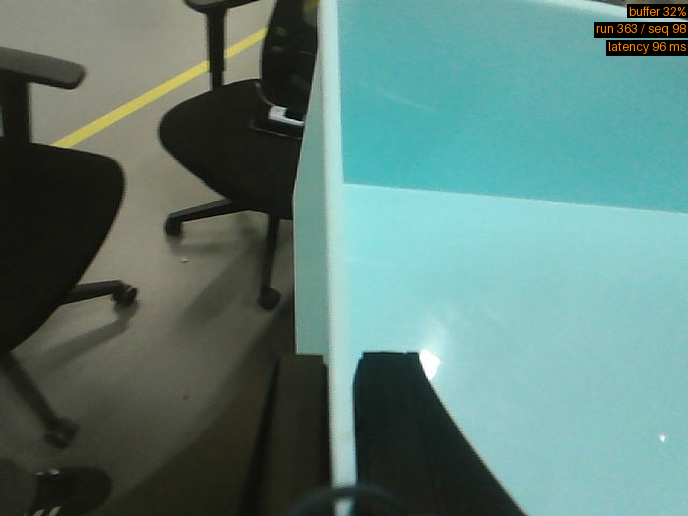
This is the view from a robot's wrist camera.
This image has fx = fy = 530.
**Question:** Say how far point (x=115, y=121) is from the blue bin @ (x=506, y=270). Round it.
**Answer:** Approx. 197 centimetres.

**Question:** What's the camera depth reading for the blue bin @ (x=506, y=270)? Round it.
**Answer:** Approx. 24 centimetres.

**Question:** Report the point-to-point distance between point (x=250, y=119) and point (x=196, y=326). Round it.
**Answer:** Approx. 57 centimetres.

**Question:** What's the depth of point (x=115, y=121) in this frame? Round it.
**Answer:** Approx. 195 centimetres.

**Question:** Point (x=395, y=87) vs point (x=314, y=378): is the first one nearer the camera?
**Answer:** No.

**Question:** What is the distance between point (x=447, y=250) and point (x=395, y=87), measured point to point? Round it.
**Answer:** Approx. 8 centimetres.

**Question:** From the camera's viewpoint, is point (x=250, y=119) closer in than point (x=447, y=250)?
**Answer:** No.

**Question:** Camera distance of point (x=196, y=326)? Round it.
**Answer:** Approx. 143 centimetres.

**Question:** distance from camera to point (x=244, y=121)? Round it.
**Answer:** Approx. 133 centimetres.

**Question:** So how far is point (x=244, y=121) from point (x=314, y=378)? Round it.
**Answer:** Approx. 129 centimetres.

